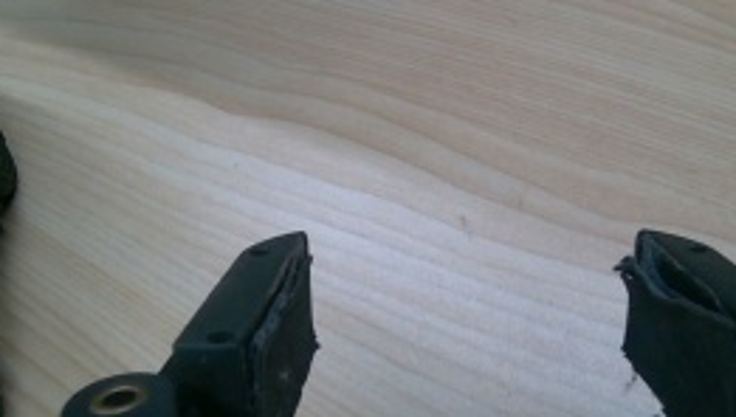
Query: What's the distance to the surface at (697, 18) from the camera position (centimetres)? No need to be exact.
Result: About 22 centimetres.
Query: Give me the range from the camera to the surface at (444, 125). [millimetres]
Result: About 205 millimetres.
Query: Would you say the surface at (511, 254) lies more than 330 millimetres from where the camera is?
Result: Nope.
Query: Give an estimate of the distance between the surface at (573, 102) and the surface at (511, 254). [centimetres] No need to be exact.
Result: About 7 centimetres.
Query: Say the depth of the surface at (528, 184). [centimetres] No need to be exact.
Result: About 18 centimetres.
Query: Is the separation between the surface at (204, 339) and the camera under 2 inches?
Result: Nope.
